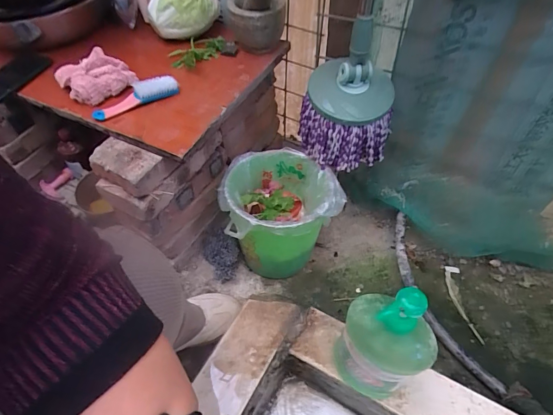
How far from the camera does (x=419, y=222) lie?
0.860m

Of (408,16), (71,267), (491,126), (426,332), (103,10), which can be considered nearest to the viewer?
(71,267)

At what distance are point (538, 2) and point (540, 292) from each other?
591mm

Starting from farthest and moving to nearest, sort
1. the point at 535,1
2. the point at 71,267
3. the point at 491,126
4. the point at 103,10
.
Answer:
1. the point at 103,10
2. the point at 491,126
3. the point at 535,1
4. the point at 71,267

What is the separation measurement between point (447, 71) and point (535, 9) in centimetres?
15.5

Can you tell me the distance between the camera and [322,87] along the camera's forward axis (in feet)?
2.336

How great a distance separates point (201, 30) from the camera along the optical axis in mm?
763

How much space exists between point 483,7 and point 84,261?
64.0cm

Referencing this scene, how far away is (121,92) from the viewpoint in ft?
2.215

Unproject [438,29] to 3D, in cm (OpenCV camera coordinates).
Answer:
(26.9, -29.7, 61.9)

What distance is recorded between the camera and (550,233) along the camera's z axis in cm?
80.0

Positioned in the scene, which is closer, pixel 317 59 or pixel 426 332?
pixel 426 332

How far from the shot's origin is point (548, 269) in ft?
2.747

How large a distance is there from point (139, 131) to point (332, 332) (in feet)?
1.536

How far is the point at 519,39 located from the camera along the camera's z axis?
1.904 ft

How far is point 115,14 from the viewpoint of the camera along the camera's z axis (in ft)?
2.708

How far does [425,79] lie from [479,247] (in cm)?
39.7

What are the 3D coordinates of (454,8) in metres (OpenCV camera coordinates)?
(0.278, -0.310, 0.579)

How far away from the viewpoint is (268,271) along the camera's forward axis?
2.625 feet

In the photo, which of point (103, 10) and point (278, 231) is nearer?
point (278, 231)

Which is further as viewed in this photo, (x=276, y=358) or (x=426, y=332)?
(x=276, y=358)

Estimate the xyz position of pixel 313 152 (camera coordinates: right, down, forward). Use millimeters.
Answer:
(72, -108, 733)

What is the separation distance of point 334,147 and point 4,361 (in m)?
0.592
